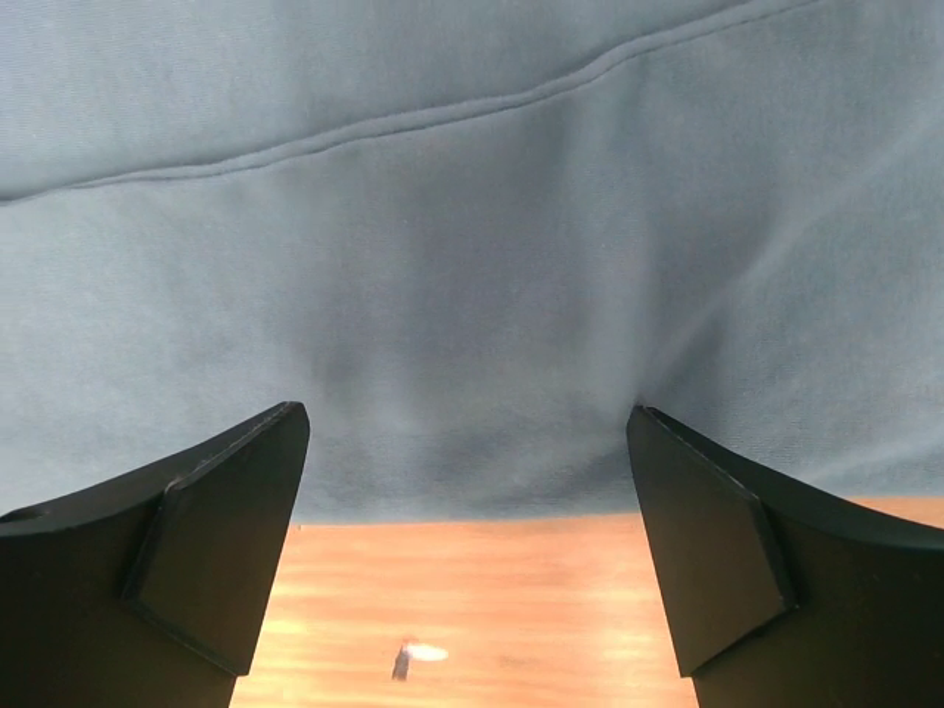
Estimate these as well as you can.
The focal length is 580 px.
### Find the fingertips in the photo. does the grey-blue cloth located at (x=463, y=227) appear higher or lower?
Higher

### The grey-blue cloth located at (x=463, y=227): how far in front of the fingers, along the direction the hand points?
About 3.5 centimeters

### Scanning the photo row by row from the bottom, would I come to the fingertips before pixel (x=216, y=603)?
No

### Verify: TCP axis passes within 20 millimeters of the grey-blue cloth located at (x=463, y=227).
No

